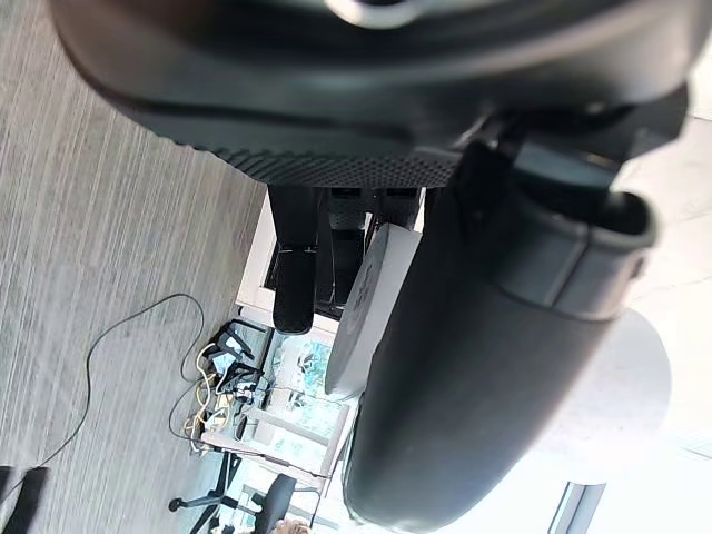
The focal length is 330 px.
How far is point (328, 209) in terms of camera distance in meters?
0.150

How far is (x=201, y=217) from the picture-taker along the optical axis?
1217 millimetres

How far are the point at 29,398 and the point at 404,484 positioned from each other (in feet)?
3.868

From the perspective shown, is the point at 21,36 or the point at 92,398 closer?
the point at 21,36

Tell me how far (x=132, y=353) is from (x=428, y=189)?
1.309 metres

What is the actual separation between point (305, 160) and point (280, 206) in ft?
0.136

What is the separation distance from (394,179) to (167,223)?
1.201m

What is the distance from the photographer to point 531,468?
124mm

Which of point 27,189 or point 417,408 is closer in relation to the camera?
point 417,408

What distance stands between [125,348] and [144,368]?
0.470ft

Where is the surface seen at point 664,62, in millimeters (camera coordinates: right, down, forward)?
(35, -27, 39)

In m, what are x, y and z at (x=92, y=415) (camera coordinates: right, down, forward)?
(-0.868, 0.411, 1.027)

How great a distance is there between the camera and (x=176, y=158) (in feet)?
3.371

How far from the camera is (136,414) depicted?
121.8 cm

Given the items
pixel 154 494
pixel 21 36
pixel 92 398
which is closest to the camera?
pixel 21 36

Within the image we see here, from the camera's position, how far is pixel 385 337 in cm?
6.5

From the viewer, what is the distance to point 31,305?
76.1 centimetres

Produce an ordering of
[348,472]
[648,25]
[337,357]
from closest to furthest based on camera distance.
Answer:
1. [648,25]
2. [348,472]
3. [337,357]

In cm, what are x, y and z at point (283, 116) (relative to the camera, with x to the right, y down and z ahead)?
(-1.2, -2.3, 4.6)

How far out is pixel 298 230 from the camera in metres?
0.132

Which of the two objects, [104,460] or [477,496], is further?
[104,460]

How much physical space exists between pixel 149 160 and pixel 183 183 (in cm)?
14.6

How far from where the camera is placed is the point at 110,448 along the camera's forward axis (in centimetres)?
114.3
